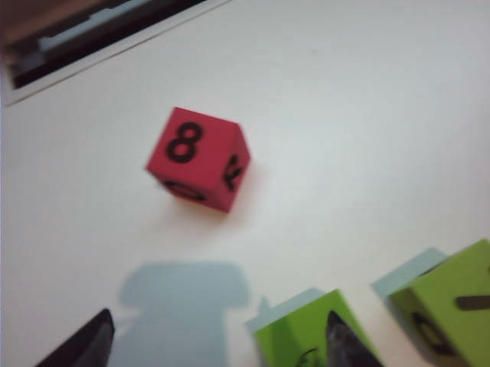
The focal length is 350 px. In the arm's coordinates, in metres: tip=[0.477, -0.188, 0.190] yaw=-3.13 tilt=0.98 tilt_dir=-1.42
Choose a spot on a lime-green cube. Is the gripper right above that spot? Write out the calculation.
Lime-green cube: at (445, 302)
Spot straight below the gripper: (268, 341)
Gap right in the image ≈ 0.088 m
Gap up in the image ≈ 0.019 m
Image right, in the arm's axes = (cos(yaw), sin(yaw)) = (cos(-3.13), sin(-3.13)) = (-1.000, -0.012)
Image up, in the arm's axes = (-sin(yaw), cos(yaw)) = (0.012, -1.000)
Move = gap right · image right + gap up · image up = 0.088 · (-1.000, -0.012) + 0.019 · (0.012, -1.000) = (-0.088, -0.020) m
New position = tip + move = (0.477, -0.188) + (-0.088, -0.020) = (0.389, -0.208) m
Length of the move = √((-0.088)² + (-0.020)²) = 0.090 m
Lined up (within 0.02 m)? 0.090 ≥ 0.02, so no
